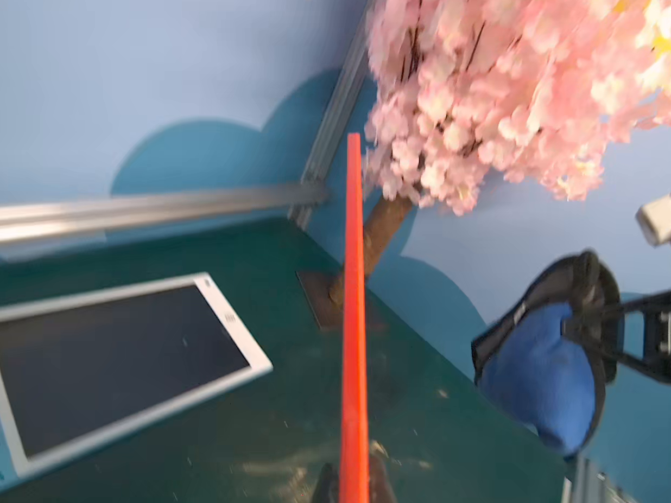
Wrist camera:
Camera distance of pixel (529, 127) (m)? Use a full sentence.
Seen from the camera, pixel (529, 127) lies at a depth of 0.388 m.
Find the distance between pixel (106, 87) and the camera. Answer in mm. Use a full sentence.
The distance between the lens and pixel (106, 87) is 412 mm.
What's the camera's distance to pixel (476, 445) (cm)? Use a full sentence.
The depth of pixel (476, 445) is 52.7 cm.
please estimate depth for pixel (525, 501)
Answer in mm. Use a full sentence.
Pixel (525, 501) appears at a camera distance of 490 mm.
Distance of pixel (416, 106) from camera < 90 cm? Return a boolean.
true
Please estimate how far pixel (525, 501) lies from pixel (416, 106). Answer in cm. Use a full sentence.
Pixel (525, 501) and pixel (416, 106) are 52.3 cm apart.
